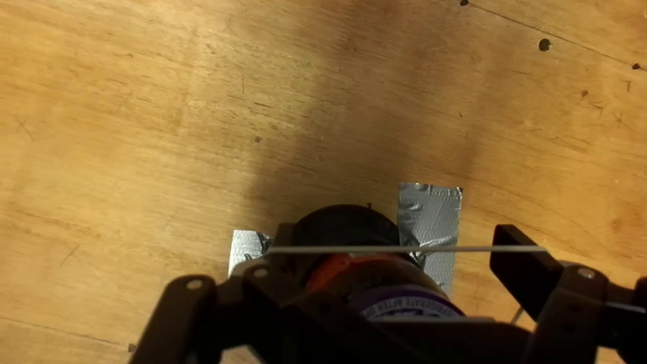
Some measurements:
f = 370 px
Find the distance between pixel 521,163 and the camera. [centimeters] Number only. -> 28.0
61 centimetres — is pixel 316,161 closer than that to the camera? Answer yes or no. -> Yes.
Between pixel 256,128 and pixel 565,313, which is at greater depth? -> pixel 256,128
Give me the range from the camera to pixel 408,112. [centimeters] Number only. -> 26.8
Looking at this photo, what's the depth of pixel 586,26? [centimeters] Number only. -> 27.9
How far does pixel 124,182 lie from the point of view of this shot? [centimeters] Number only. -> 24.9
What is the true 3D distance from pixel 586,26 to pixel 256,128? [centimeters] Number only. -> 25.7
